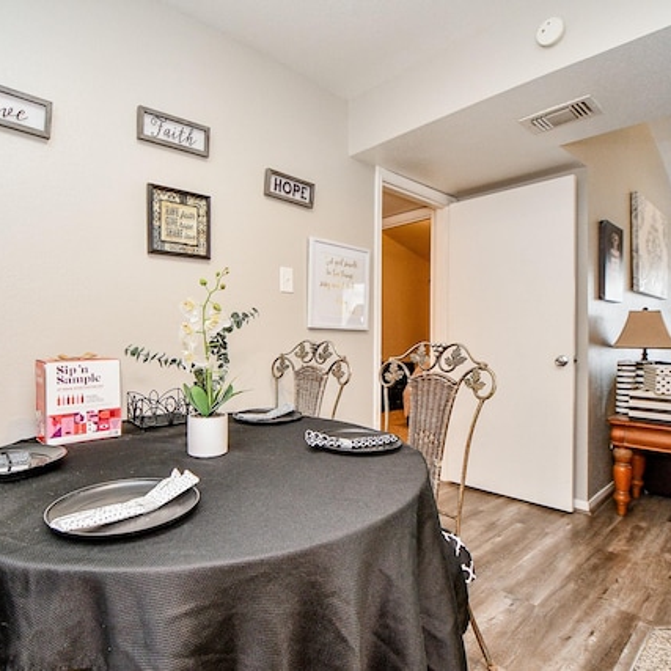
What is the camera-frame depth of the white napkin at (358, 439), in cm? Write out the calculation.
Edge pixels: (304, 440), (401, 440)
Real size across the line of sight ≈ 27.2 cm
Apparent size = 401 − 304 = 97 px
Focal length ≈ 420 px
Depth = focal length × real size / apparent size = 420 × 27.2 / 97 = 117.8 cm
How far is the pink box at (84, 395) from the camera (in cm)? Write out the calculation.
Edge pixels: (78, 357), (78, 442)
Real size across the line of sight ≈ 27.1 cm
Apparent size = 442 − 357 = 85 px
Depth = focal length × real size / apparent size = 420 × 27.1 / 85 = 133.9 cm
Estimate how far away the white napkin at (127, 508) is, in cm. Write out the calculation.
Edge pixels: (57, 531), (196, 475)
Real size across the line of sight ≈ 26.0 cm
Apparent size = √((196 − 57)² + (531 − 475)²) = 150 px
Depth = focal length × real size / apparent size = 420 × 26.0 / 150 = 72.8 cm
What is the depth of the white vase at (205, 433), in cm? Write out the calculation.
Edge pixels: (207, 416), (207, 458)
Real size across the line of sight ≈ 11.5 cm
Apparent size = 458 − 416 = 42 px
Depth = focal length × real size / apparent size = 420 × 11.5 / 42 = 115.0 cm
